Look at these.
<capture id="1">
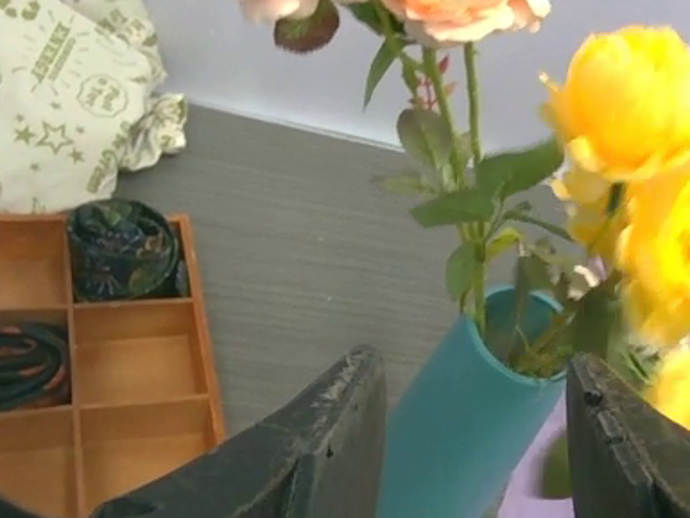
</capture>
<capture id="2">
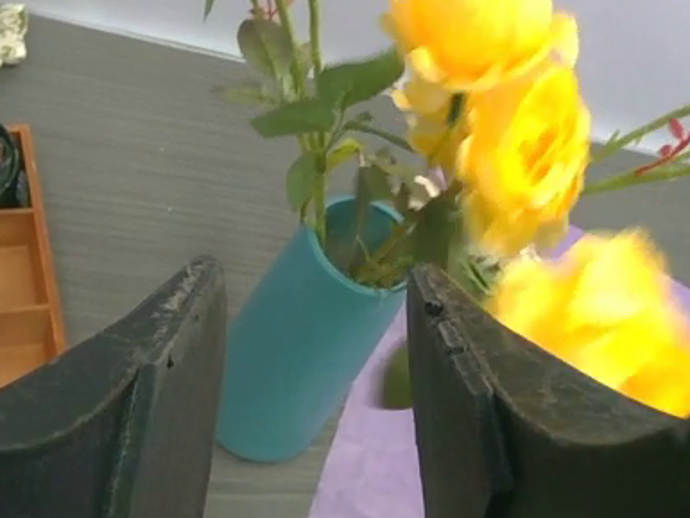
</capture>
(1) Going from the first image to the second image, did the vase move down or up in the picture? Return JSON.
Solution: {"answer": "up"}
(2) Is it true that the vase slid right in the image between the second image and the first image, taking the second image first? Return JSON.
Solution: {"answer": "yes"}
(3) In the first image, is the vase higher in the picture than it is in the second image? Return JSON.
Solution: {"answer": "no"}
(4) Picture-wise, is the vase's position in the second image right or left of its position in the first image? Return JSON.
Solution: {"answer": "left"}
